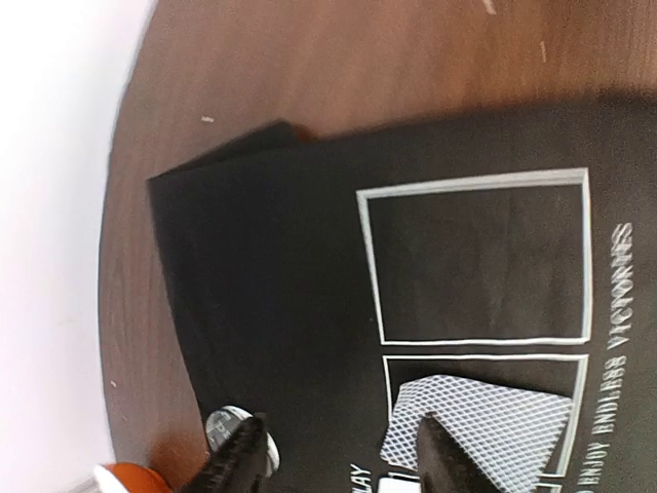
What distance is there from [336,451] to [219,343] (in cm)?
9.7

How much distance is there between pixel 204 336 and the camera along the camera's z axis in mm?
203

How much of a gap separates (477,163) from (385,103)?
0.179 ft

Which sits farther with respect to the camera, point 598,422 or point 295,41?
point 295,41

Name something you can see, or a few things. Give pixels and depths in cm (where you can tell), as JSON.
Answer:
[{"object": "face-down card", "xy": [493, 426], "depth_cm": 13.9}, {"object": "grey button", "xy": [228, 426]}]

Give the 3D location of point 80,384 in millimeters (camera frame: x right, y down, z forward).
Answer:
(-315, 156, 322)

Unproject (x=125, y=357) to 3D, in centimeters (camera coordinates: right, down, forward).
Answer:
(-21.4, 10.2, 29.2)

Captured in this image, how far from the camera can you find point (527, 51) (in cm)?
11.9

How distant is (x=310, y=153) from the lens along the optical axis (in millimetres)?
150

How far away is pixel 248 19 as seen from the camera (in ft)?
0.59

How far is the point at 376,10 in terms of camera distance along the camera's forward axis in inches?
5.76

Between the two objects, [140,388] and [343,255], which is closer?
[343,255]

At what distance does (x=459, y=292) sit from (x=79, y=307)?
369 mm

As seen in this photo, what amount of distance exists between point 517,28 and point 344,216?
0.12m

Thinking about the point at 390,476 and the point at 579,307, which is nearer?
the point at 579,307

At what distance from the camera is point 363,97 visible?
15.6 centimetres

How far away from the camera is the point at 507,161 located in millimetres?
123

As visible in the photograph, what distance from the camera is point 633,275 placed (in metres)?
0.11
